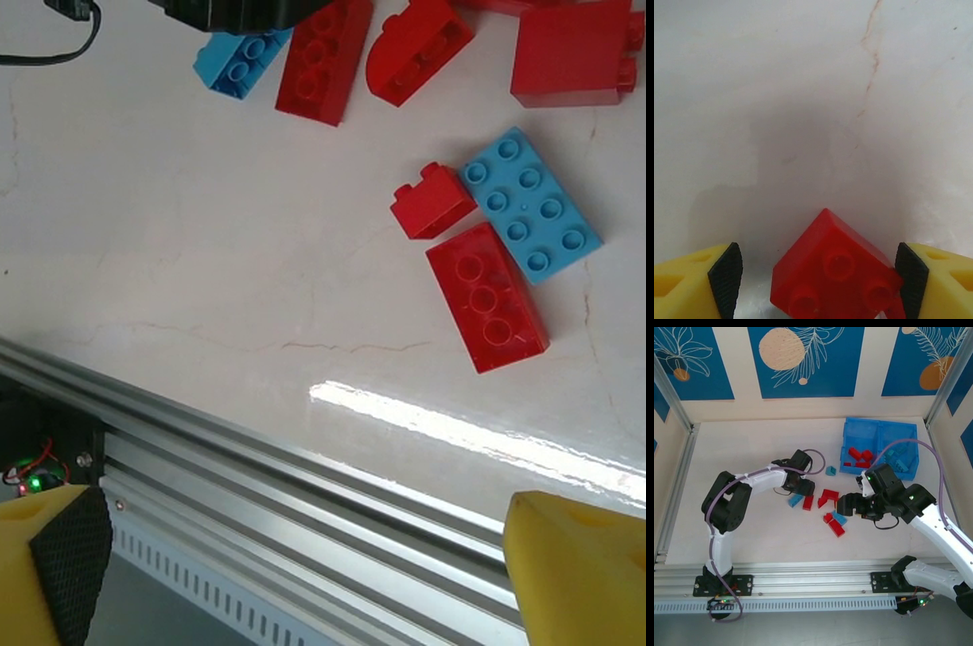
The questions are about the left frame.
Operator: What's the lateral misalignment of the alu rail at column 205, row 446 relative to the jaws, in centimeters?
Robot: I'd say 7.3 centimeters to the left.
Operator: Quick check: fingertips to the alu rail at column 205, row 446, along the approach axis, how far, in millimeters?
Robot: 241 millimeters or so.
